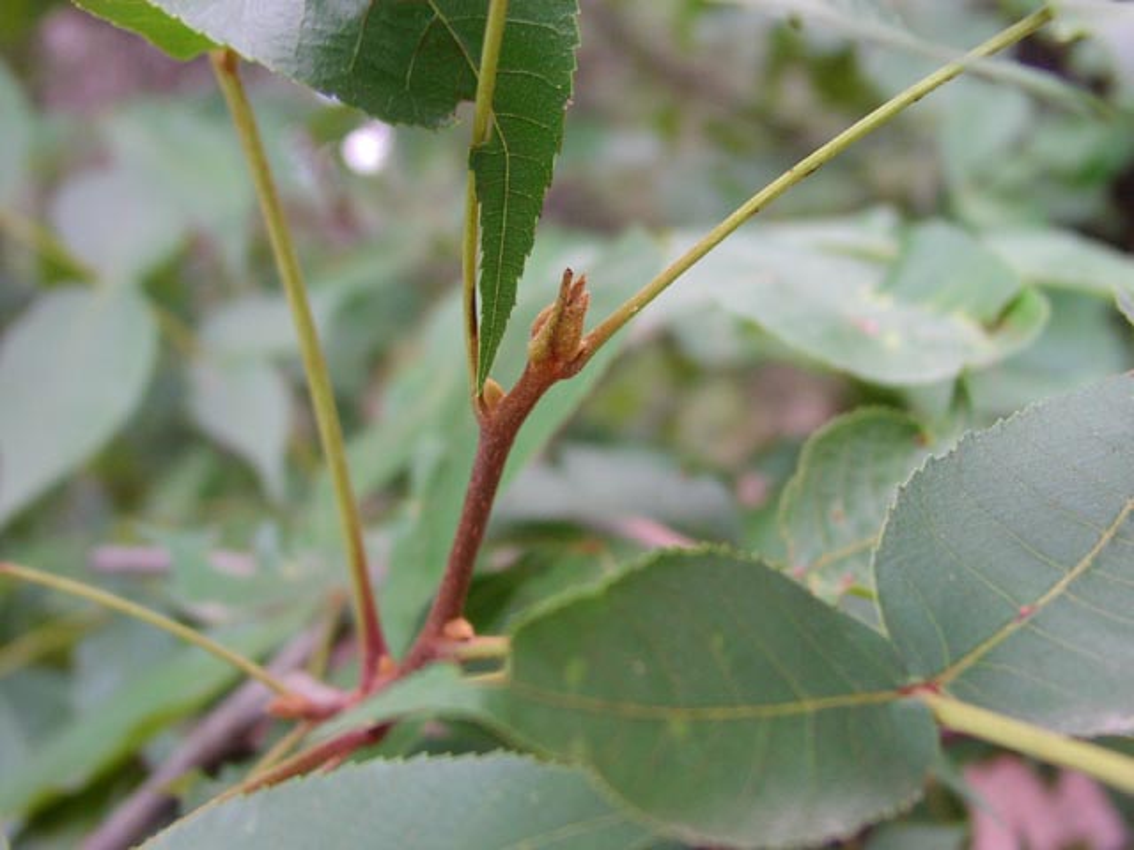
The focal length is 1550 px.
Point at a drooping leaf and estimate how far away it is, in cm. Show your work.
Pixel: (876, 303)
Edges: (681, 282), (1042, 324)
Span in the image = √((1042 - 681)² + (324 - 282)²) = 363 px
Real span ≈ 7.1 cm
Distance = focal length · real span / span in the image = 1550 · 7.1 / 363 = 30.3 cm
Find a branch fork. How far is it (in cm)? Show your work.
Pixel: (495, 450)
Edges: (403, 673), (580, 277)
Span in the image = √((580 - 403)² + (673 - 277)²) = 434 px
Real span ≈ 5.9 cm
Distance = focal length · real span / span in the image = 1550 · 5.9 / 434 = 21.1 cm
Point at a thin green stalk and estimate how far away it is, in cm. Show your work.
Pixel: (312, 363)
Edges: (227, 50), (371, 682)
Span in the image = √((371 - 227)² + (682 - 50)²) = 648 px
Real span ≈ 10.4 cm
Distance = focal length · real span / span in the image = 1550 · 10.4 / 648 = 24.9 cm
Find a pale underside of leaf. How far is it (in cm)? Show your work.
Pixel: (846, 496)
Edges: (808, 583), (886, 409)
Span in the image = √((886 - 808)² + (583 - 409)²) = 191 px
Real span ≈ 3.2 cm
Distance = focal length · real span / span in the image = 1550 · 3.2 / 191 = 26.0 cm
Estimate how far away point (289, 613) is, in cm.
32.4
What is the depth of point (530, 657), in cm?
18.4
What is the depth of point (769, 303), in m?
0.30
